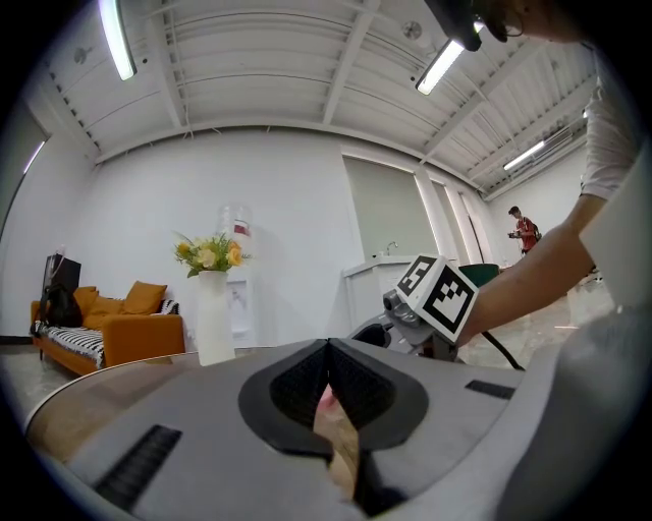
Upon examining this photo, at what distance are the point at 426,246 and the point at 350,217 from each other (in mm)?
1277

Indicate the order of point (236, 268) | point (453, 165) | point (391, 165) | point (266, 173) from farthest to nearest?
1. point (453, 165)
2. point (391, 165)
3. point (266, 173)
4. point (236, 268)

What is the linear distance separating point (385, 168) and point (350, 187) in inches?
37.90

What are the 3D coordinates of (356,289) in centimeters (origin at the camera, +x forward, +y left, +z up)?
(124.7, -24.2, -24.5)

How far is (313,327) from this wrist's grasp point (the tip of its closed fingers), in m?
1.22

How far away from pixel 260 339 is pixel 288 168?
174.8 cm

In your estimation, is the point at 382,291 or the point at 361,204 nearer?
the point at 382,291

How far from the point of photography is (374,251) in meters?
1.70

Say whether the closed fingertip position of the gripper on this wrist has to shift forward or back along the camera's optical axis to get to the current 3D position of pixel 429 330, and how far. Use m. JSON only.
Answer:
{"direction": "forward", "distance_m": 0.020}

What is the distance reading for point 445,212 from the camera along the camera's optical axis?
2498mm

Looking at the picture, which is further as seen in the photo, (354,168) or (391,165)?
(391,165)

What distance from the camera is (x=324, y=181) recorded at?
165.4cm

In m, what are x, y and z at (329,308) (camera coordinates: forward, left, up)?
(1.293, -0.024, -0.424)

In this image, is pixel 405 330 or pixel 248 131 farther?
pixel 248 131

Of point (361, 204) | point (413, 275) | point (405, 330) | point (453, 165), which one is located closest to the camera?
point (405, 330)

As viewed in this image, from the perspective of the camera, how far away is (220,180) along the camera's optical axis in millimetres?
1333

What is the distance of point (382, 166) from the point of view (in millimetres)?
2240

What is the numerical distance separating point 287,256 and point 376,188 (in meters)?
1.60

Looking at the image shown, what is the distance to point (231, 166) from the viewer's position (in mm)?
1407

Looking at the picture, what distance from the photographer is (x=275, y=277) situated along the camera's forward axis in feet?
4.07

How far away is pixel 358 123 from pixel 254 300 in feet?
8.80

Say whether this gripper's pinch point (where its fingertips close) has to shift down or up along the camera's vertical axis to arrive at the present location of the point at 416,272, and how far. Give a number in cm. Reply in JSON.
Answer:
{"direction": "up", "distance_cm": 3.8}

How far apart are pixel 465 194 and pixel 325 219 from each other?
4.01 meters

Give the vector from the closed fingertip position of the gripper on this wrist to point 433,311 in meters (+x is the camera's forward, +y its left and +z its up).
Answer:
(0.016, -0.094, 0.004)

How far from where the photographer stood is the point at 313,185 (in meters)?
1.59

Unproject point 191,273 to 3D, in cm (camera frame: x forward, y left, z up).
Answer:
(34.3, 37.4, -3.7)

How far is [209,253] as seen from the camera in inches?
13.09
